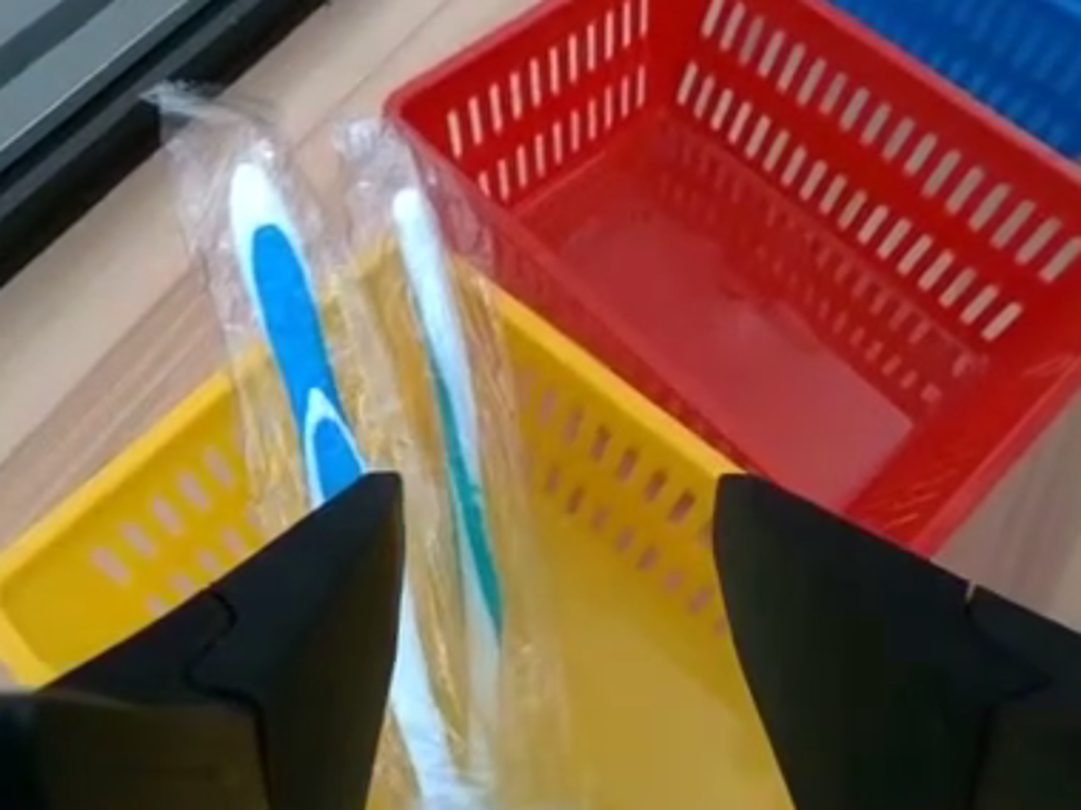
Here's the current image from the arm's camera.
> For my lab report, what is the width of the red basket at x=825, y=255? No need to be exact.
Probably around 6 inches.
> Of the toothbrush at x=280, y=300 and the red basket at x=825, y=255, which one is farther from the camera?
Looks like the red basket.
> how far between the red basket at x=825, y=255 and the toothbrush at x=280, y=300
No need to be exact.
My estimate is 6 inches.
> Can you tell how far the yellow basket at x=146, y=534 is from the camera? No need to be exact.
Looks like 7 inches.
